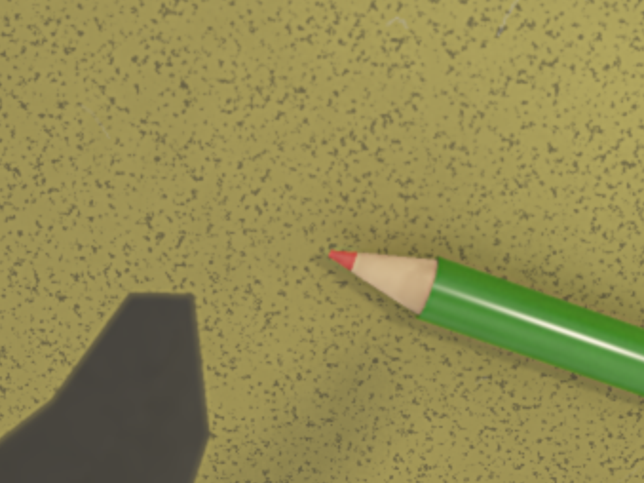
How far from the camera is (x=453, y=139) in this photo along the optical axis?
22.5 cm

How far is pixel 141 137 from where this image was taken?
229 mm

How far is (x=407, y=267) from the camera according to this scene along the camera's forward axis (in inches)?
8.84

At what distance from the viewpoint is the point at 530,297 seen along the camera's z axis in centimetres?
22.5

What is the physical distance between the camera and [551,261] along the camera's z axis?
0.760ft

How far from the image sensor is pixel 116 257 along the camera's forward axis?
0.238 m

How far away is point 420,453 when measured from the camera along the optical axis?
9.82 inches

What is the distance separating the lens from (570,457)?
247mm
